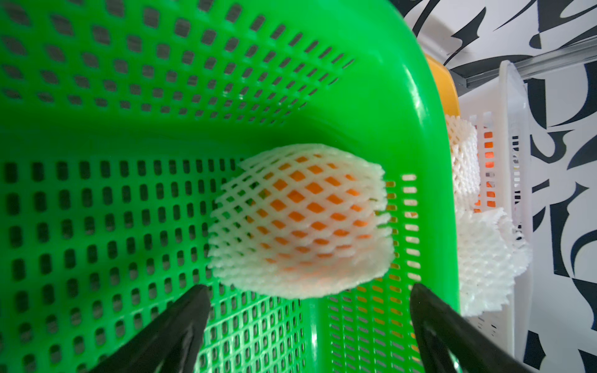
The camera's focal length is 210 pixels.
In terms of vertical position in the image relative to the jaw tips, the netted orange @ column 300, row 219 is further up.
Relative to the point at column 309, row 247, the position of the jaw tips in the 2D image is lower.
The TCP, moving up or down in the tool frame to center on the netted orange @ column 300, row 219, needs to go 25 mm up.
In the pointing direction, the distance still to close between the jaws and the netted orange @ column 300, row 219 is 22 mm.
